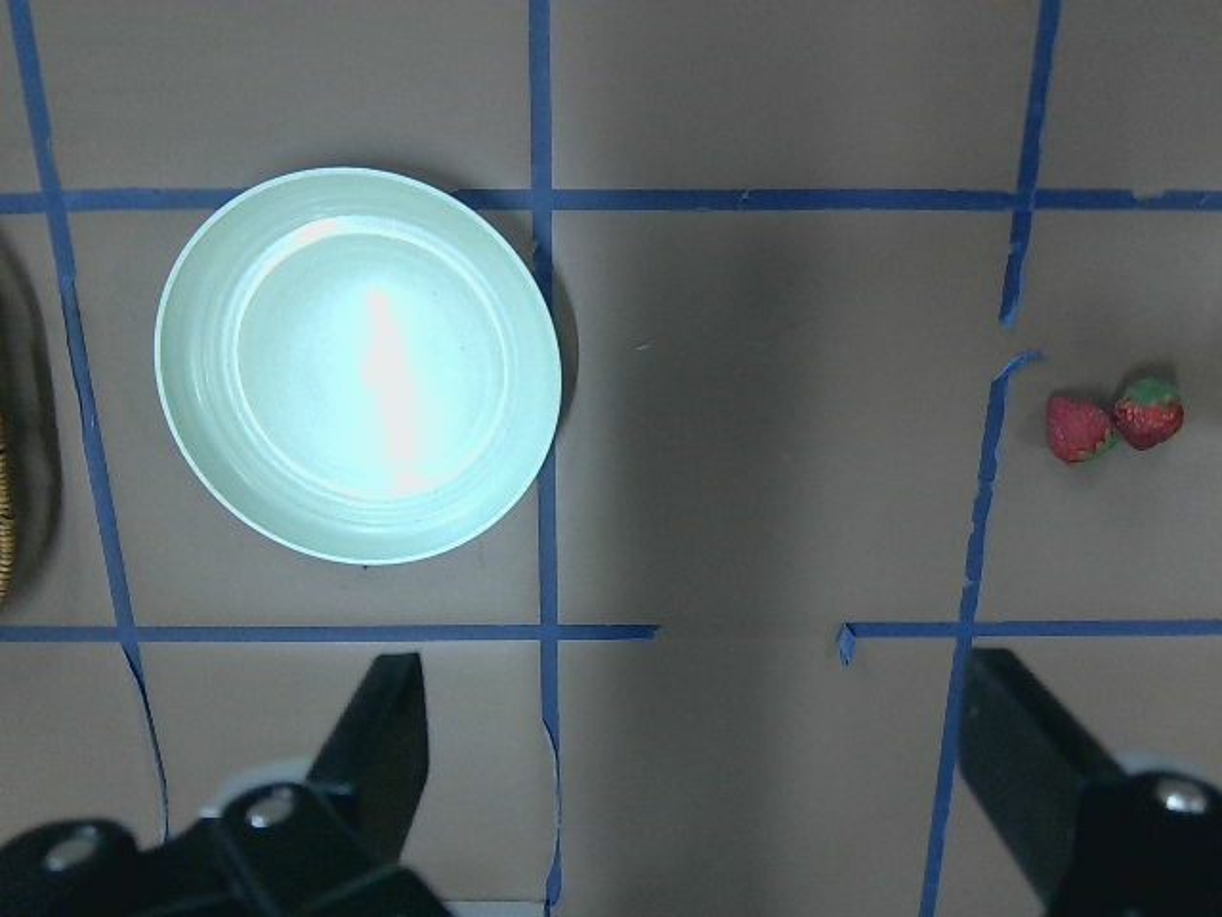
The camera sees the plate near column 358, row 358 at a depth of 45.5 cm.
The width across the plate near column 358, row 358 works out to 19.6 cm.
